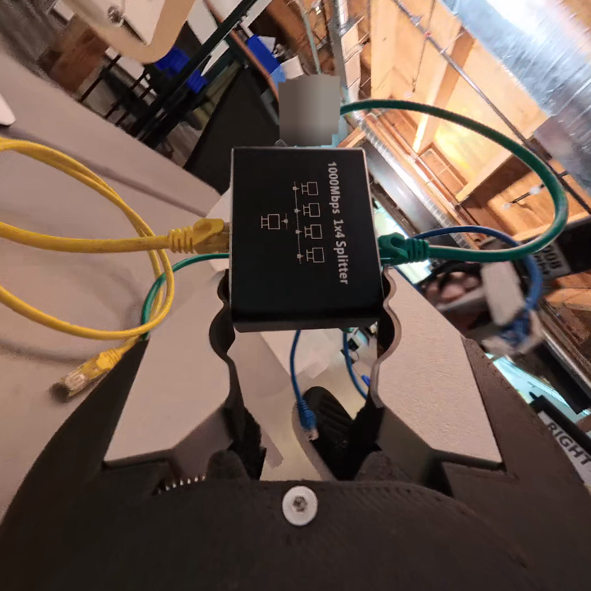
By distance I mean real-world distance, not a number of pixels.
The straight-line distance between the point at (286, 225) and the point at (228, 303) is 4cm.
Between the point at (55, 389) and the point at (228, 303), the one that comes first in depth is the point at (228, 303).
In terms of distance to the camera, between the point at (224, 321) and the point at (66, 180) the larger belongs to the point at (66, 180).
